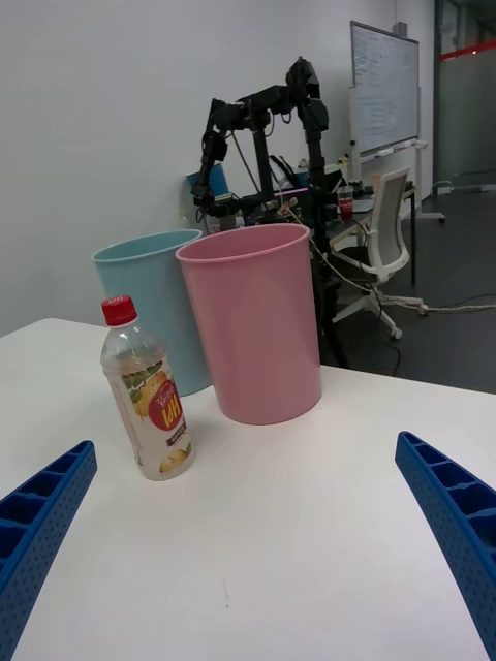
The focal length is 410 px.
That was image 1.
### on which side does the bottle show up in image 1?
left

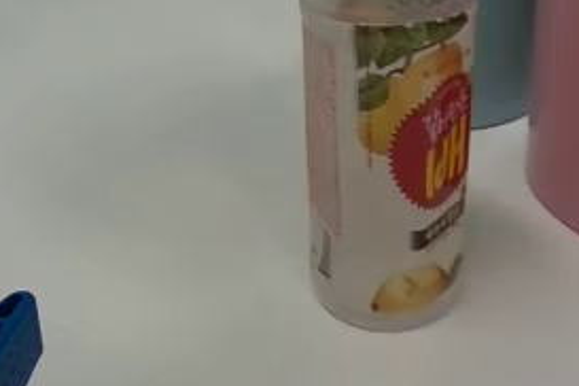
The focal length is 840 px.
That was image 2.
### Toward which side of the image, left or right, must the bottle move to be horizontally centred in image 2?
left

